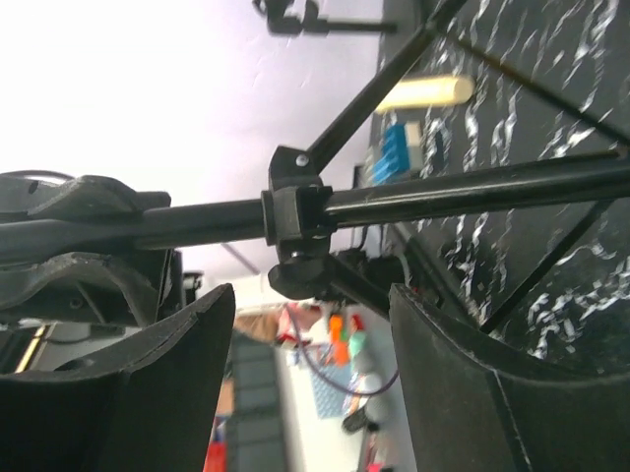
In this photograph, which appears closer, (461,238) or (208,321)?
(208,321)

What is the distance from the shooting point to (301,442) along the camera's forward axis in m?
2.31

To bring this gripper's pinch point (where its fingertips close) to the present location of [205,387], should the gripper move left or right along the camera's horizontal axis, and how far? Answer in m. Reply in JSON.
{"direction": "left", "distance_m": 0.030}

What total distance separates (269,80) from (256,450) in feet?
7.21

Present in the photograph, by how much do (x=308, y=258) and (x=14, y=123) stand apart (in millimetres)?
763

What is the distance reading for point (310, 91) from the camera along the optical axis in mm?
723

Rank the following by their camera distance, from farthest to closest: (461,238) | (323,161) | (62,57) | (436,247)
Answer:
(62,57)
(436,247)
(461,238)
(323,161)

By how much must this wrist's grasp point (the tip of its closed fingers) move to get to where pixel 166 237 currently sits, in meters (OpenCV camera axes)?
(-0.064, -0.021, 0.020)

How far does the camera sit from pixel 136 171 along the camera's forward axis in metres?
0.76

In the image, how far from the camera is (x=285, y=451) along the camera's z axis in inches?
88.82

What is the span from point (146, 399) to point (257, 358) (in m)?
2.88

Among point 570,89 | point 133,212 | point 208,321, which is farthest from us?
point 570,89

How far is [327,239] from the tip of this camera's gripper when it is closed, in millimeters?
22

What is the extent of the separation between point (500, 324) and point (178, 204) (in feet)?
2.15

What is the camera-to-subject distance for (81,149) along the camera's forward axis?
28.11 inches

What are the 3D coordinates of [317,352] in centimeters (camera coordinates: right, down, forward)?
(0.5, 29.8, 102.1)

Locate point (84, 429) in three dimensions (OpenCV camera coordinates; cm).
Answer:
(-3.4, 2.8, 5.6)

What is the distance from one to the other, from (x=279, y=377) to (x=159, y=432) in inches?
109.21

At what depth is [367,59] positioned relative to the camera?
70.6 centimetres

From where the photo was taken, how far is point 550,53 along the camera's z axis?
0.30 metres

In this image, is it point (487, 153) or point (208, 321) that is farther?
point (487, 153)

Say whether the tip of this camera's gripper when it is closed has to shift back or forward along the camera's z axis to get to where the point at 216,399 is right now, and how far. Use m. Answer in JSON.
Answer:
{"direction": "back", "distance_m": 0.028}

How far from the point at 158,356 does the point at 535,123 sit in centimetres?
34.6

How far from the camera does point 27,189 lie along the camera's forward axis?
7.94 inches

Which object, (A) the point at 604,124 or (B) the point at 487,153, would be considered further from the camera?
(B) the point at 487,153

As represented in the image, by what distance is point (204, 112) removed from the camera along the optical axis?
71.2 centimetres

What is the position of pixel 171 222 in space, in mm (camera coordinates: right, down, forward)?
(-63, -8, 169)
